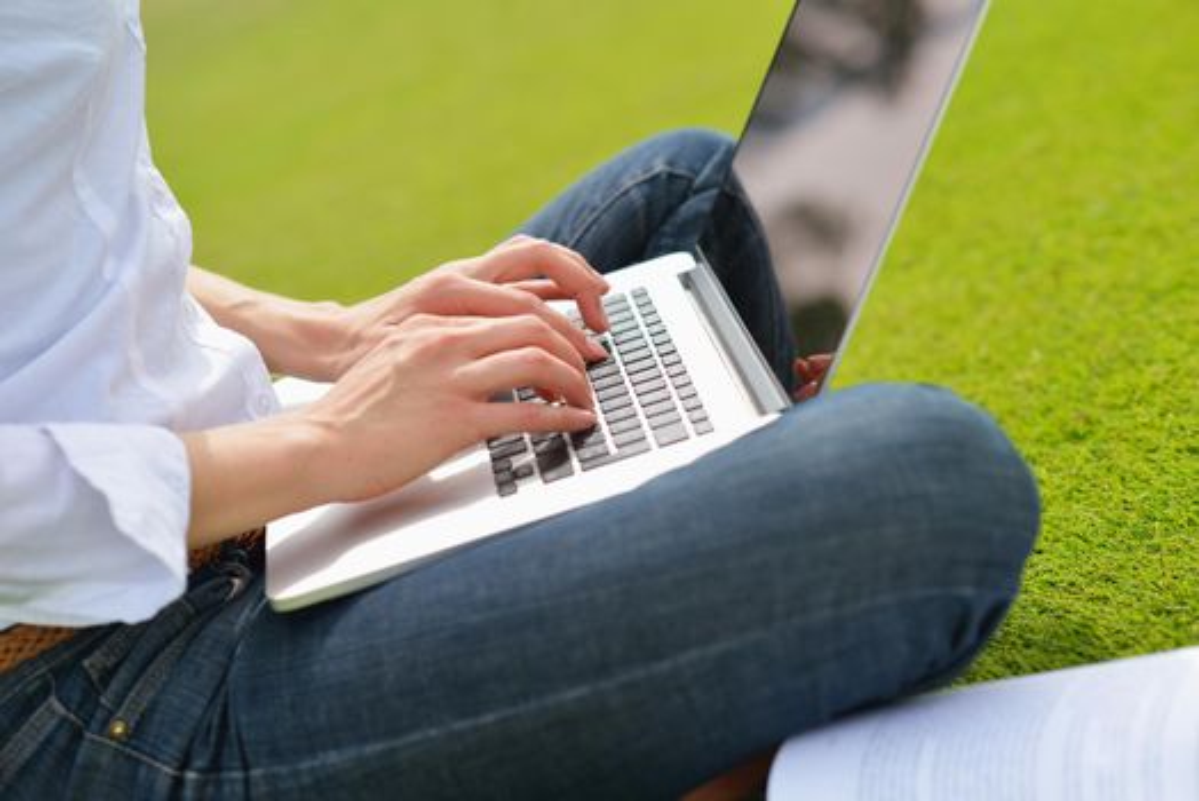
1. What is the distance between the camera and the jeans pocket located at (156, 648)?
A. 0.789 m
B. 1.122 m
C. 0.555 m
B
